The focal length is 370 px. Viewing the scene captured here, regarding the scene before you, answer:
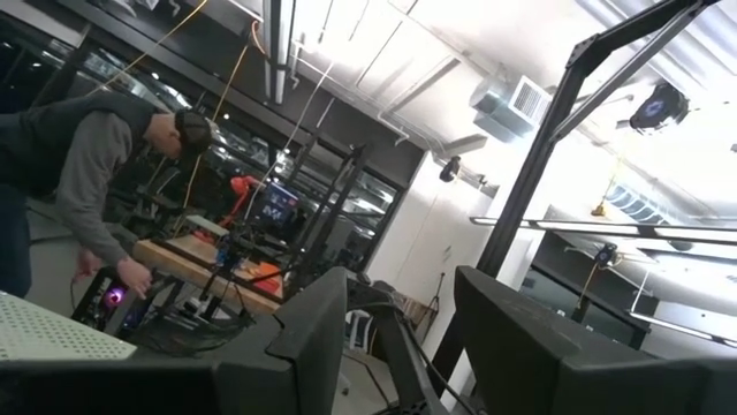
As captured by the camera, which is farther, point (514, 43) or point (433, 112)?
point (433, 112)

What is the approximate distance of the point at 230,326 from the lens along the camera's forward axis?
9.344 ft

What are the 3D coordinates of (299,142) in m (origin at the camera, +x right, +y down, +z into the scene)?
(-0.906, -0.879, 4.774)

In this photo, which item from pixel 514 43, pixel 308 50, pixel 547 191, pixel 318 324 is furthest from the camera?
pixel 308 50

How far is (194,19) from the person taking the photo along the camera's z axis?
4411mm

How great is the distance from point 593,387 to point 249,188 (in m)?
2.879

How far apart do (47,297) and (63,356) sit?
8.659ft

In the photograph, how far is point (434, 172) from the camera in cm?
506.9

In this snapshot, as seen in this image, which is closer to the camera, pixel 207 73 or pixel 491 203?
pixel 207 73

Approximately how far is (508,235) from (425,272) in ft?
14.030

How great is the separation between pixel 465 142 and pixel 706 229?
2446 mm

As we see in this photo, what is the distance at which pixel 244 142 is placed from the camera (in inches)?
179.94

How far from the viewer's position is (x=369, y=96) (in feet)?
15.271

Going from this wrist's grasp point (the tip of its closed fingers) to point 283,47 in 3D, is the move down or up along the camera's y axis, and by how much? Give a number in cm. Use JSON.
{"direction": "up", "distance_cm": 131.0}

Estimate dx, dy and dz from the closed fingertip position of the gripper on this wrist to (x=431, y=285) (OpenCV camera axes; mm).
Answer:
(784, 954, 4803)

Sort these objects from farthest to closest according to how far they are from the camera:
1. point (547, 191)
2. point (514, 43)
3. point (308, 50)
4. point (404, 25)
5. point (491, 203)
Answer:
point (491, 203), point (308, 50), point (547, 191), point (404, 25), point (514, 43)

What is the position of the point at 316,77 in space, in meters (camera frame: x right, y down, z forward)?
(-0.700, -1.703, 4.763)

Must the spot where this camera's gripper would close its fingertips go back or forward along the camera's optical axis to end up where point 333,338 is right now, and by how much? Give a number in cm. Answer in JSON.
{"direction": "back", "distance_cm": 3.1}

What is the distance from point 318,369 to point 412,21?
3.348m

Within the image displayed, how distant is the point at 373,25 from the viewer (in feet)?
11.138

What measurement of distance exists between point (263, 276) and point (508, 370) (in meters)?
2.155

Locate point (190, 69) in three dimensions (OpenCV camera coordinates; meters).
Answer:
(-2.135, -1.674, 4.390)

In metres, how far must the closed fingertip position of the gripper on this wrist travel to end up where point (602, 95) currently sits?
0.778

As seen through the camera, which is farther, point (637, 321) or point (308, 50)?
point (637, 321)

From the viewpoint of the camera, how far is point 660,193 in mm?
3397

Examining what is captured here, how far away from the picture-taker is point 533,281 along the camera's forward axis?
216.74 inches

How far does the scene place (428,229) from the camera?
196.61 inches
